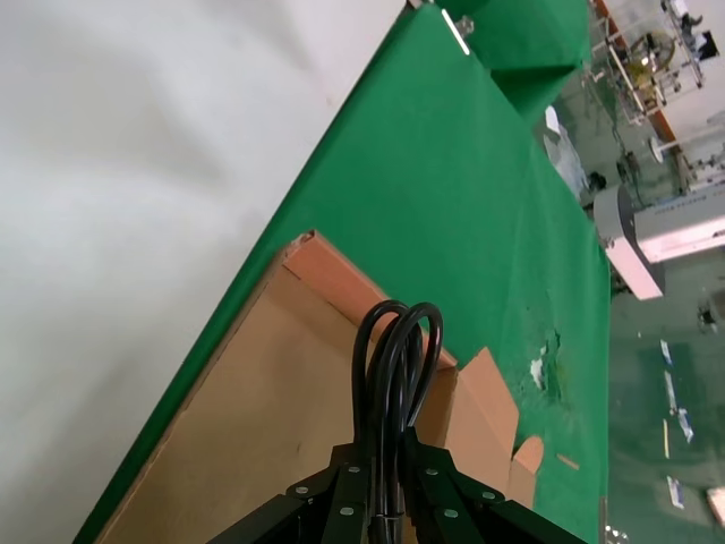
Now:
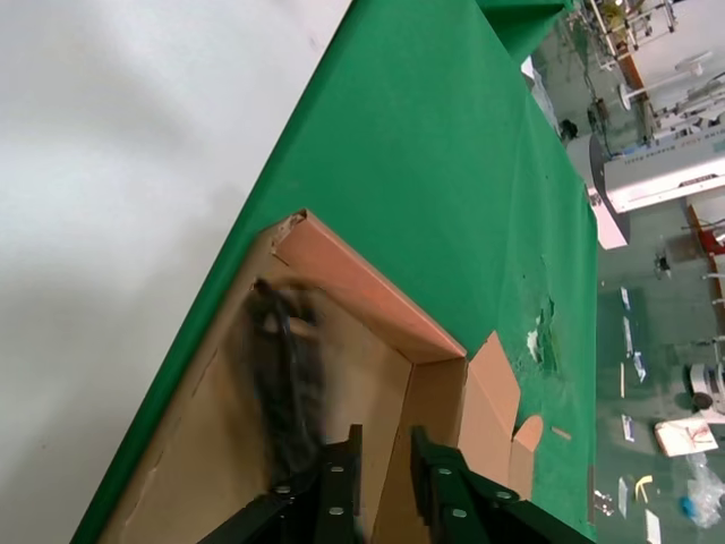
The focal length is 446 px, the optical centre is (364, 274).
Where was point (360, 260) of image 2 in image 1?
[359, 273]
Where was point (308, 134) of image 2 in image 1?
[323, 174]
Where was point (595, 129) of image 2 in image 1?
[625, 181]
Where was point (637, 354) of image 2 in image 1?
[681, 411]
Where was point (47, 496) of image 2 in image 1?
[102, 434]
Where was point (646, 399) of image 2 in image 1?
[697, 464]
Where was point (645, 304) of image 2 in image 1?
[691, 361]
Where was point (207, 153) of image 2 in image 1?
[239, 187]
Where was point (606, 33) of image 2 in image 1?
[633, 90]
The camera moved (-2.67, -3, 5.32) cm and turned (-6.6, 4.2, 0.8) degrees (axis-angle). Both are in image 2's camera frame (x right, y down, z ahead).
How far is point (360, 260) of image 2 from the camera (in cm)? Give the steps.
In image 1: (359, 273)
Lens distortion: small
Without the rotation = (359, 273) rotated by (6.6, -4.2, -0.8) degrees = (326, 222)
Disparity in y = 222 − 260 = -38 px
Pixels from centre = 222 − 274 = -52 px
Depth = (focal length × move down − pixels from centre × move ahead) / disparity = (446 × (-3) − (-52) × 5.32) / (-38) = (-1338 − (-276.64)) / (-38) = -1061.36 / (-38) = 27.9 cm
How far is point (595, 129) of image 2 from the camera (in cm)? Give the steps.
In image 1: (625, 181)
Lens distortion: small
Without the rotation = (625, 181) rotated by (6.6, -4.2, -0.8) degrees = (588, 127)
Disparity in x = 588 − 595 = -7 px, too small to triangulate
Estimated depth ≈ 405.4 cm
